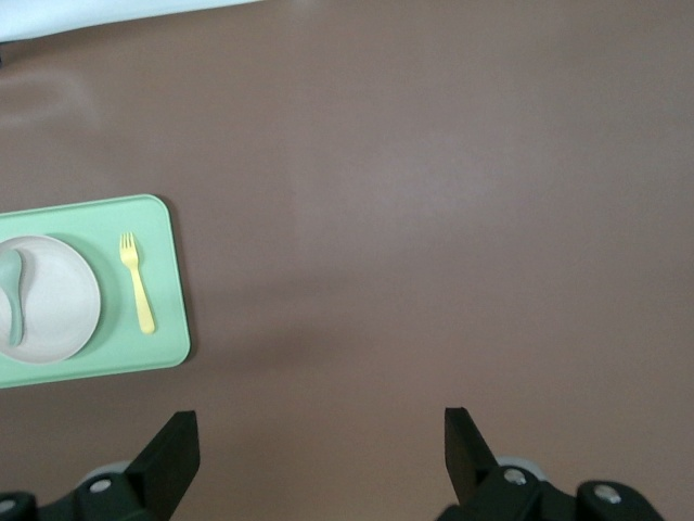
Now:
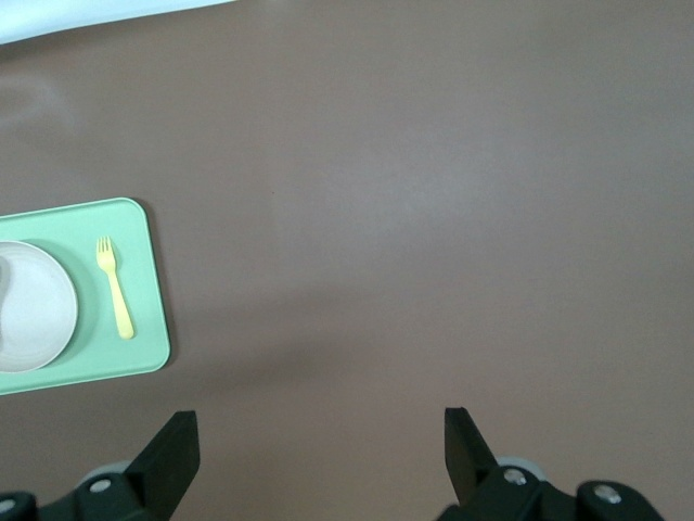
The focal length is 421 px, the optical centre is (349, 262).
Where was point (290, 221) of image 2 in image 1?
[311, 222]
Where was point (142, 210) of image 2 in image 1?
[165, 207]
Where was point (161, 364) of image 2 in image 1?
[181, 359]
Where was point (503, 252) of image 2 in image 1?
[521, 257]
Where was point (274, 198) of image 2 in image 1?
[296, 198]
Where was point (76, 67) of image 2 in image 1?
[102, 64]
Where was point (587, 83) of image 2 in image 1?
[610, 90]
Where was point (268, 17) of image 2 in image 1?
[294, 18]
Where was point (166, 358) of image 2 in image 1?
[186, 354]
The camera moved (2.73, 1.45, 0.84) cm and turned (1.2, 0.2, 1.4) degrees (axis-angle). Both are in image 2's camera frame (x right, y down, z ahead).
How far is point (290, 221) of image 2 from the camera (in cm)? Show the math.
Match in image 1: (311, 222)
Lens distortion: small
Without the rotation = (311, 222) rotated by (-1.2, -0.2, -1.4) degrees = (309, 232)
Parallax in x = 309 - 290 = 19 px
Pixels from centre = 309 - 349 = -40 px
Depth = (focal length × move right - pixels from centre × move ahead) / parallax = (421 × 2.73 - (-40) × 0.84) / 19 = (1149.33 - (-33.6)) / 19 = 1182.93 / 19 = 62.3 cm
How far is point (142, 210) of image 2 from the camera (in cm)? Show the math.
Match in image 1: (165, 207)
Lens distortion: small
Without the rotation = (165, 207) rotated by (-1.2, -0.2, -1.4) degrees = (163, 220)
Parallax in x = 163 - 142 = 21 px
Pixels from centre = 163 - 349 = -186 px
Depth = (focal length × move right - pixels from centre × move ahead) / parallax = (421 × 2.73 - (-186) × 0.84) / 21 = (1149.33 - (-156.24)) / 21 = 1305.57 / 21 = 62.2 cm
